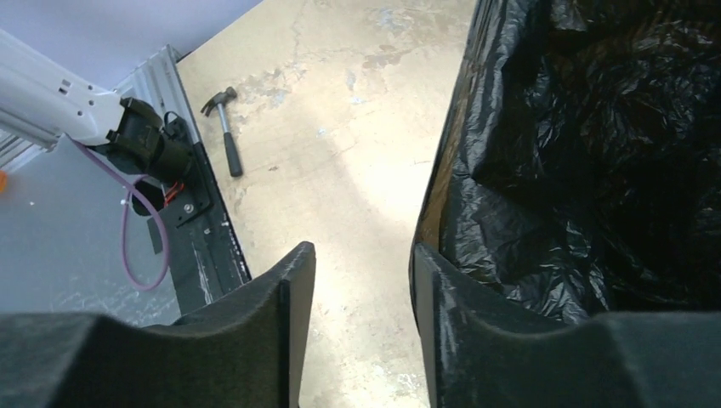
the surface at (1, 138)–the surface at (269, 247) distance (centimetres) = 74
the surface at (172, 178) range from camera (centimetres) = 57
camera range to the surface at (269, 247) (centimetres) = 51
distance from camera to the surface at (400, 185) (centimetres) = 47
